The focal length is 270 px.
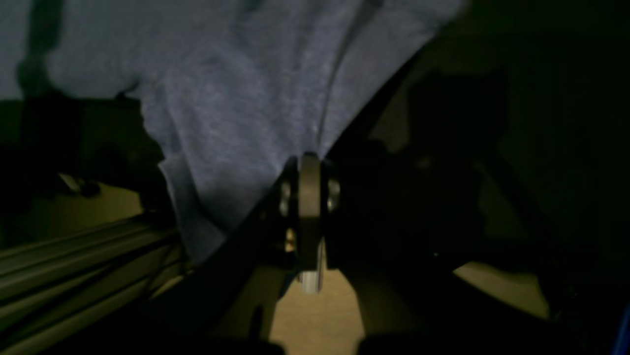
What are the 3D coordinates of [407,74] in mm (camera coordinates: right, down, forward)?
(49, -54, 142)

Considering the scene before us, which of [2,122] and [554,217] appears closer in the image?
[554,217]

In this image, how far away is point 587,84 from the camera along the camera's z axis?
0.12 meters

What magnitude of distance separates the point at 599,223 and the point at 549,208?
0.079 ft

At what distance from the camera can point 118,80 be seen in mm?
182

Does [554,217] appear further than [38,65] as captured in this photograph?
No

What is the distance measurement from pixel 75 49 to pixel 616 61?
1.060ft

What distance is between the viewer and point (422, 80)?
14.2 cm

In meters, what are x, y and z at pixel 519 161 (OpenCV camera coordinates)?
(0.105, -0.008, 0.137)

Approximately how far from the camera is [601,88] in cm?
12.4

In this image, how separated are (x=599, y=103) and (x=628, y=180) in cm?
4.0

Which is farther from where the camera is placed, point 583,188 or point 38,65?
point 38,65

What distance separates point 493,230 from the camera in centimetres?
14.5

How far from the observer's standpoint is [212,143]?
0.15m

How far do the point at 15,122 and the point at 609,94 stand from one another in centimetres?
39.6

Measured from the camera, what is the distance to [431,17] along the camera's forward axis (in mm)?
137

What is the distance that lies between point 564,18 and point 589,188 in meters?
0.08

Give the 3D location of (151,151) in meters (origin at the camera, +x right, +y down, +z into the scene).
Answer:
(-0.116, -0.019, 0.191)

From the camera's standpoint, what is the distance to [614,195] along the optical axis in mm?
130

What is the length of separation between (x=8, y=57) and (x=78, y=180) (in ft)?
0.37

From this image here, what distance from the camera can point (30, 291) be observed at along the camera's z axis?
156mm
